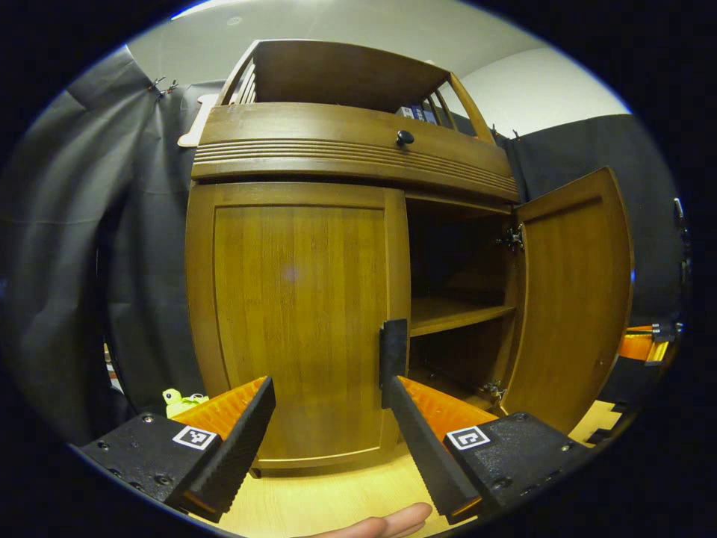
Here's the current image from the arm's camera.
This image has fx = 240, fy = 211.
### Which is closer: the wooden shoe cabinet at (305, 149), the shelf at (454, 314)?
The wooden shoe cabinet.

### If I'm looking through this camera, how far away is the round knob at (405, 137)?
Roughly 11.2 in.

### Please identify which of the spot at pixel (436, 193) and the spot at pixel (458, 409) is nearest the camera.
The spot at pixel (458, 409).

### Quick one: depth of the green toy at (181, 400)?
Roughly 10.9 in.

### For the spot at pixel (146, 193) and the spot at pixel (337, 380), whose distance to the camera is larger?
The spot at pixel (146, 193).

